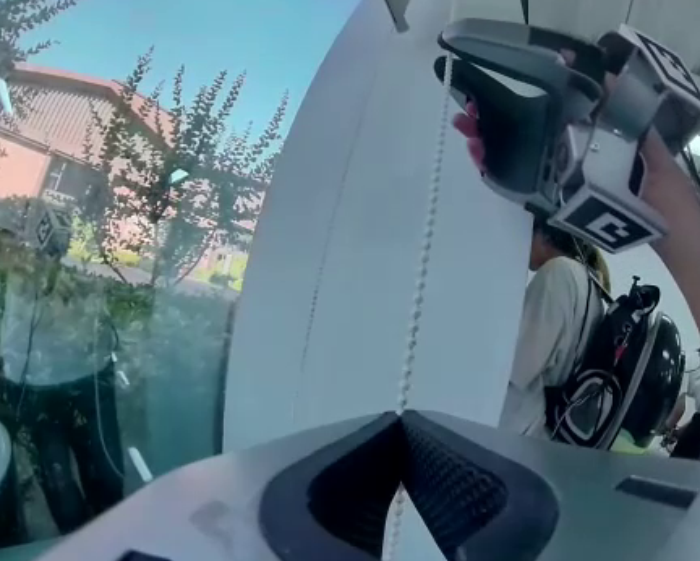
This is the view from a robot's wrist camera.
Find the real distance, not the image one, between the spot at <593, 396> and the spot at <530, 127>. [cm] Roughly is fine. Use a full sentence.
Going straight from the spot at <593, 396> to the spot at <530, 127> covers 57 centimetres.
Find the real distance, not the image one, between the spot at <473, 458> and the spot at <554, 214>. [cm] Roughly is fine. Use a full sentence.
Going straight from the spot at <473, 458> to the spot at <554, 214> covers 16 centimetres.
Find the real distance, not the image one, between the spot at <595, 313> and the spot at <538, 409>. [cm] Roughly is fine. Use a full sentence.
Going straight from the spot at <595, 313> to the spot at <538, 409> covers 26 centimetres.
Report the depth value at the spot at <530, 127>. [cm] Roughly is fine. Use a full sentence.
Along the camera's viewing axis, the spot at <530, 127> is 12 centimetres out.
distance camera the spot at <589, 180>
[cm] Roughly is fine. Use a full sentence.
The spot at <589, 180> sits 9 centimetres from the camera.
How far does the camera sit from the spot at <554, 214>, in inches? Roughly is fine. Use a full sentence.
From the viewpoint of this photo, the spot at <554, 214> is 5 inches away.
